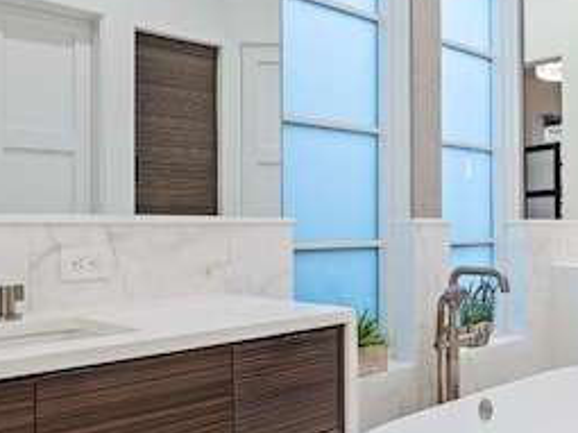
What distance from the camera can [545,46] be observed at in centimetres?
321

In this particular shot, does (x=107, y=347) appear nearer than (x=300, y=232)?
Yes

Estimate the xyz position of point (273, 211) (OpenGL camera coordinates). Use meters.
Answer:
(-0.03, 0.01, -2.11)

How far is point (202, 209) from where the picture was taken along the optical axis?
6.53 feet

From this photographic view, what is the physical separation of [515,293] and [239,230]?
1564 millimetres

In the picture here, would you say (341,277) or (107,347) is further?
(341,277)

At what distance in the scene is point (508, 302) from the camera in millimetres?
3019

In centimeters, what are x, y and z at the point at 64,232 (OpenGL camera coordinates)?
(-51, -4, -174)

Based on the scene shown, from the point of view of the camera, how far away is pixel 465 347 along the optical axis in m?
2.63

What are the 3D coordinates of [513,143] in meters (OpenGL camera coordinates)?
(1.05, 0.34, -3.05)

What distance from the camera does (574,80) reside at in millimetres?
3393

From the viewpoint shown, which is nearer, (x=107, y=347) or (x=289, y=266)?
(x=107, y=347)

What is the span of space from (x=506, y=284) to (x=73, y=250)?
1.33 meters

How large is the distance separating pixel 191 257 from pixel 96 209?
0.27 meters

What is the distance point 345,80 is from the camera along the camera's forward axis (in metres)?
2.52

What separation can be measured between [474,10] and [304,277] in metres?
1.53

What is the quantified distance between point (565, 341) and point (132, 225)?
2.21 m

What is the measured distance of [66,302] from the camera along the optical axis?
5.68ft

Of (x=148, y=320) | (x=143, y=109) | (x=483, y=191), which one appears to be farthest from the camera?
(x=483, y=191)

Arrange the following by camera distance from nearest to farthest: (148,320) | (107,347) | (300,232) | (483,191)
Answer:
(107,347)
(148,320)
(300,232)
(483,191)

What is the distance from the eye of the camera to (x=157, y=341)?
1.26m

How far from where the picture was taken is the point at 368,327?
243 cm

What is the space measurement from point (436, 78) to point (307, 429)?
5.15ft
